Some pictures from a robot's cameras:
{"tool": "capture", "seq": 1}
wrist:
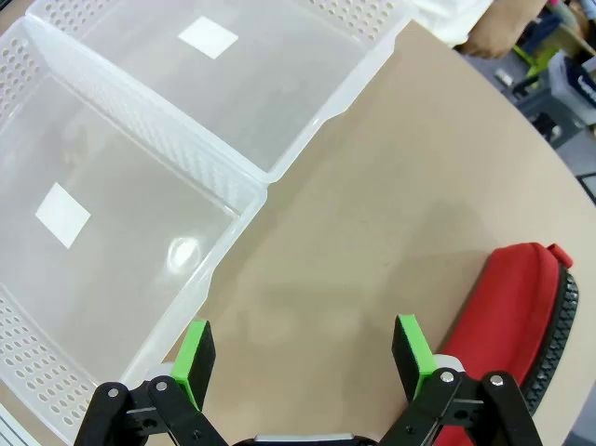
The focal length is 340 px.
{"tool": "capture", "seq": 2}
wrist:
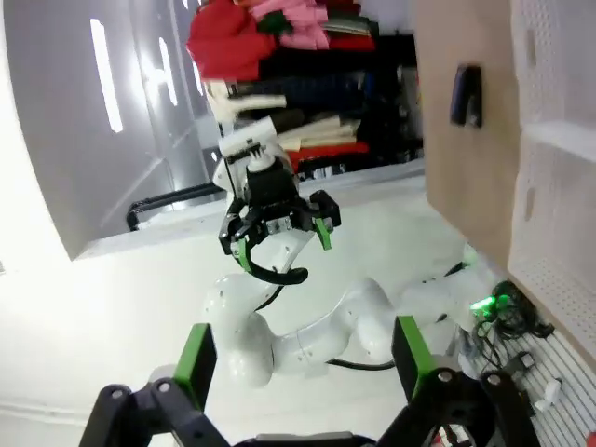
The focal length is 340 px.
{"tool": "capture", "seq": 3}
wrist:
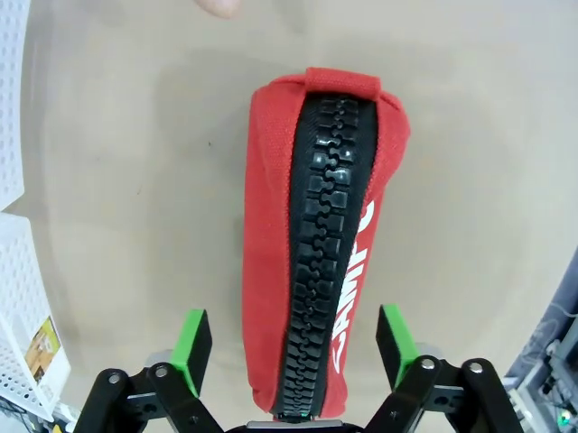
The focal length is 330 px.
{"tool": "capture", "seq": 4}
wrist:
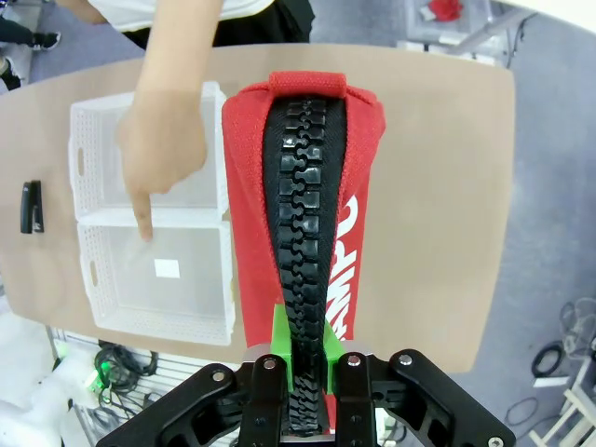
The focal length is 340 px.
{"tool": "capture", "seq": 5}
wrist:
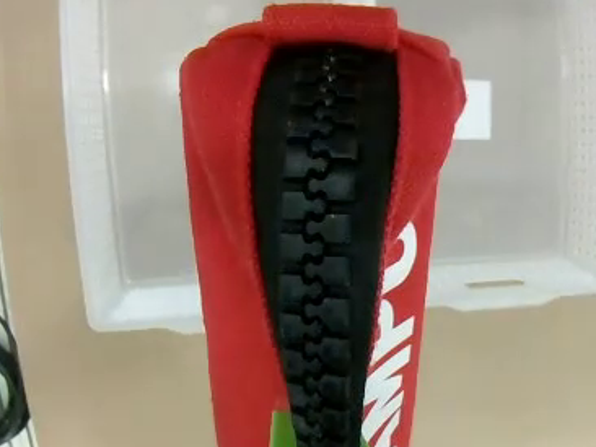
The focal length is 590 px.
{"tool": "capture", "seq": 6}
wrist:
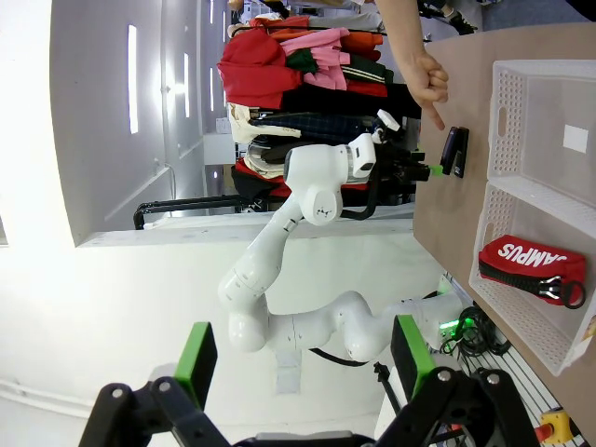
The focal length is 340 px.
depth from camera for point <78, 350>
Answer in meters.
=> 2.114
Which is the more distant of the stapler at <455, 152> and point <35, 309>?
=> point <35, 309>
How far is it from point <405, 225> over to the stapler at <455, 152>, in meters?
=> 1.535
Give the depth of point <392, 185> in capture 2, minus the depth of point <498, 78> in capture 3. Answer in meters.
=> 1.835
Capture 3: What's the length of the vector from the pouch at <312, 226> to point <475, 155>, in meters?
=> 0.155
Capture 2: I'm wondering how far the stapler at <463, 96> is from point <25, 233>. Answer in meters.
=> 2.268
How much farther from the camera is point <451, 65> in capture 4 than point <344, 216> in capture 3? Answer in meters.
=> 0.367
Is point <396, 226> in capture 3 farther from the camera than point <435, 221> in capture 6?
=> No
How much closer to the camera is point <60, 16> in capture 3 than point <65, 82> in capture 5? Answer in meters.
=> 0.221
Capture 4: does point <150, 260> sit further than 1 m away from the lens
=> No
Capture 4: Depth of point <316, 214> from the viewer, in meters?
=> 0.098
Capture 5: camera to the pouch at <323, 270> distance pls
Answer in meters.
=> 0.101
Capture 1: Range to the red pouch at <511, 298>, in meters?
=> 0.222
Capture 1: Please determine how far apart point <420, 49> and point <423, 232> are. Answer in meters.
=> 0.201
